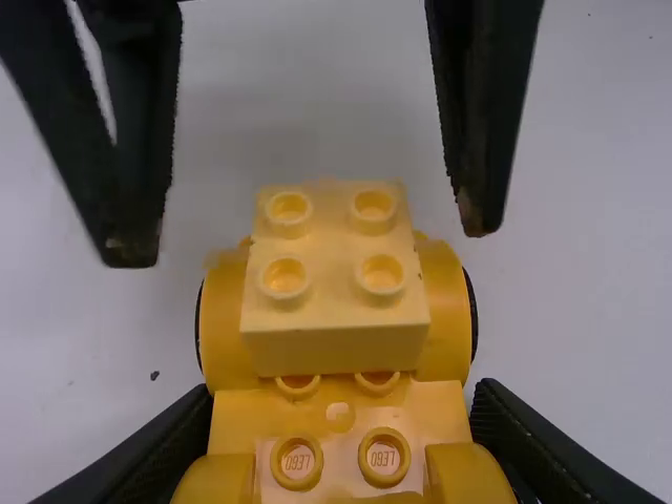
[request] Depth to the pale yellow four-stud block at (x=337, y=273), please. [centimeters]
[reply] That's 7.6 cm.
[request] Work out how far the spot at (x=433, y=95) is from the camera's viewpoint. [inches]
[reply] Estimated at 6.8 in.
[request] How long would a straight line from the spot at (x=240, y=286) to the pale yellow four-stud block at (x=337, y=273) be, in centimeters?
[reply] About 2.3 cm apart.
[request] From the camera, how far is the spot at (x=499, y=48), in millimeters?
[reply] About 61 mm.
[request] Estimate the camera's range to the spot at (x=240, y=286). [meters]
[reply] Estimated at 0.085 m.
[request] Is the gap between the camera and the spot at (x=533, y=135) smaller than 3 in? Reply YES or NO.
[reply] NO.
